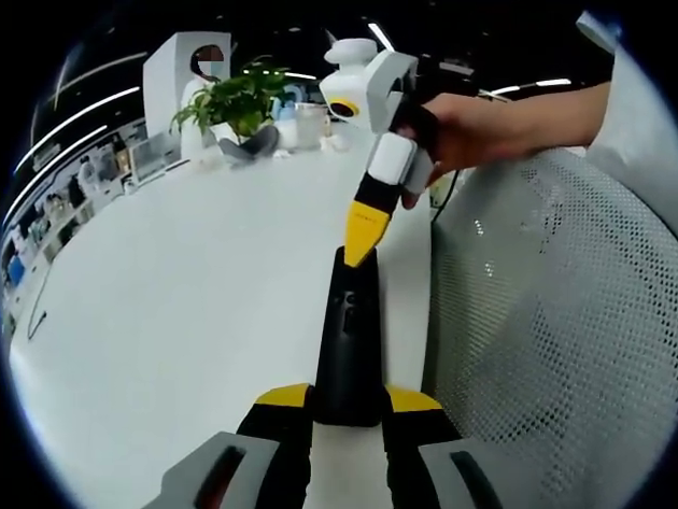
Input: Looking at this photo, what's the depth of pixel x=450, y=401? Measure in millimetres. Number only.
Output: 111
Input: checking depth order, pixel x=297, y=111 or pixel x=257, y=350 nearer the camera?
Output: pixel x=257, y=350
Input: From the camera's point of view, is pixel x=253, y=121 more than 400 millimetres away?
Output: yes
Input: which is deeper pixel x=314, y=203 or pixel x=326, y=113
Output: pixel x=326, y=113
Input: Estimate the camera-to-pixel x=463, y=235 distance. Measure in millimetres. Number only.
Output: 197
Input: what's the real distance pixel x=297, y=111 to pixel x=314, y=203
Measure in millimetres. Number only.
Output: 387
